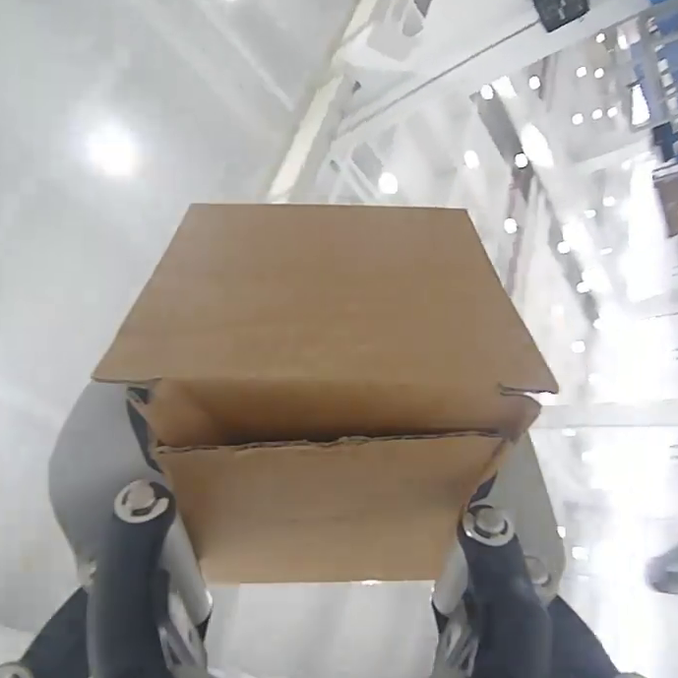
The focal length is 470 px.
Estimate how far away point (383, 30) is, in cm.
620.6
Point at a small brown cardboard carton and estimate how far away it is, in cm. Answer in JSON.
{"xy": [337, 371], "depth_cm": 8.5}
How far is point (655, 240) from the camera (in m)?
6.305
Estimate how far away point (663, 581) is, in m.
2.945
